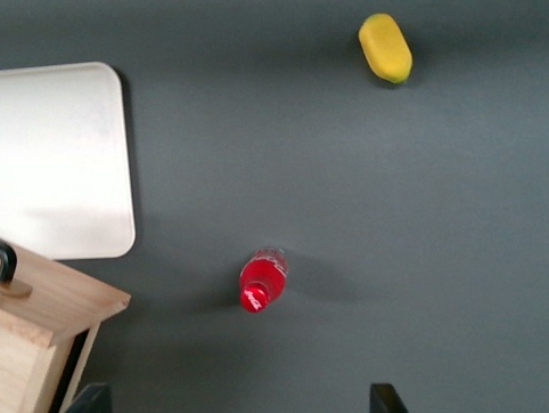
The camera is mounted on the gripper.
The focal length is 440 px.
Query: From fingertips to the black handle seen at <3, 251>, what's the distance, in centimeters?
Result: 31 cm.
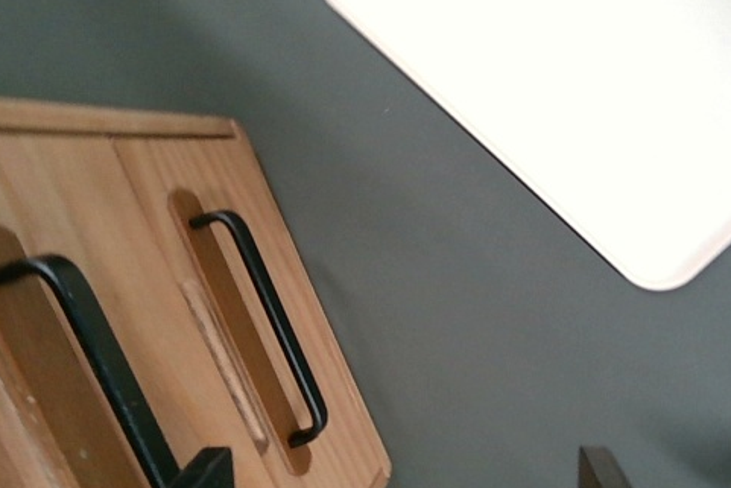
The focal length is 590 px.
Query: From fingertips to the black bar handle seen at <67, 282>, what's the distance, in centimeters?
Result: 17 cm.
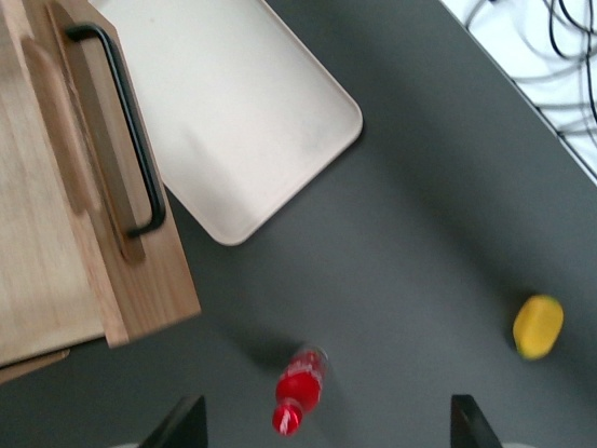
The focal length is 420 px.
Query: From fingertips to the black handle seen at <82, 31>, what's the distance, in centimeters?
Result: 33 cm.
